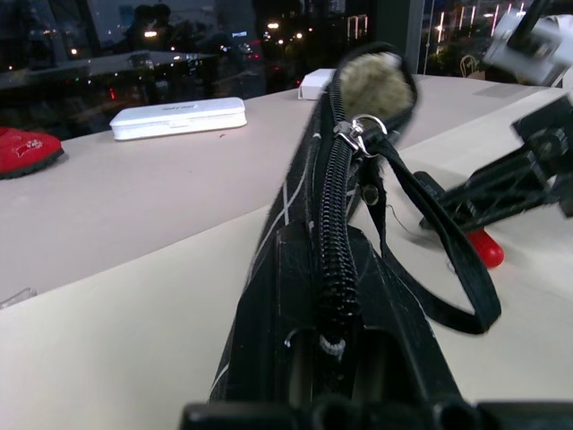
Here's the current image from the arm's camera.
Depth estimate for the point at <342, 296>, please. A rough figure will do.
Answer: 6 cm
Say which is nearer to the lens: the point at <507, 280> or the point at <84, 182>.
Answer: the point at <507, 280>
what is distance of the point at <492, 171> to the camera
A rough figure will do.
Answer: 20 cm
Which is the far one, the point at <504, 92> or the point at <551, 170>?
Answer: the point at <504, 92>
